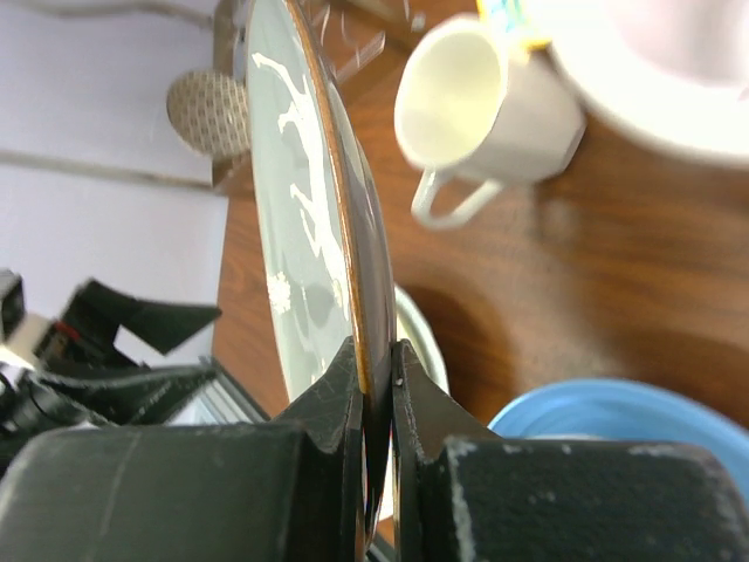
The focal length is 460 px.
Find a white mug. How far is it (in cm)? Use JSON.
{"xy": [516, 141], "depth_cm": 25.4}
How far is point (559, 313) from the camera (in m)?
0.329
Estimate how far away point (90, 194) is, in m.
0.649
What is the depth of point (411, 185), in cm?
44.1
